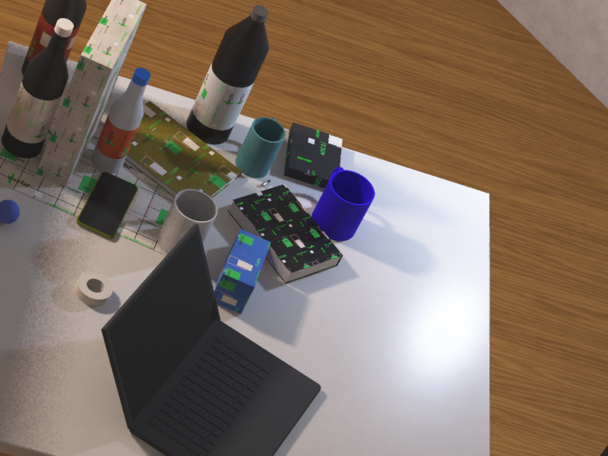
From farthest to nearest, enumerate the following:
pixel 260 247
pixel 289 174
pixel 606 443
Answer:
1. pixel 606 443
2. pixel 289 174
3. pixel 260 247

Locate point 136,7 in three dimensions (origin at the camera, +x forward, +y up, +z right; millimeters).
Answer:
(3729, 394, -300)

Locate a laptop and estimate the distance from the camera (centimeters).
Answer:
(197,368), 358.9 centimeters

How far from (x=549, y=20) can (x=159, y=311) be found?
9.663 feet

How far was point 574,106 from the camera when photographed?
6.06 m

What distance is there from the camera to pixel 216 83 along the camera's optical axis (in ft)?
12.86

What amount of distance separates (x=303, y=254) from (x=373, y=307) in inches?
6.45

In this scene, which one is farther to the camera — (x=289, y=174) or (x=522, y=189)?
(x=522, y=189)

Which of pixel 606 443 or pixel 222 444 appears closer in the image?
pixel 222 444

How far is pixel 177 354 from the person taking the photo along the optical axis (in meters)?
3.56

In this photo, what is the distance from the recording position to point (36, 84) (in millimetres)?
3685

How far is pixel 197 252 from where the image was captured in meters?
3.60

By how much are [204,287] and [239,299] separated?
106mm

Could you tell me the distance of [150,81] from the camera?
547.8 centimetres

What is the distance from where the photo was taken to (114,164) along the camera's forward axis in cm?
384.2

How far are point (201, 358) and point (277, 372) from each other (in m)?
0.14

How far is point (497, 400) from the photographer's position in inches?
201.59

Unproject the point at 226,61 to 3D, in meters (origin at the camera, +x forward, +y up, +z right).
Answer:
(3.881, 0.310, -0.145)
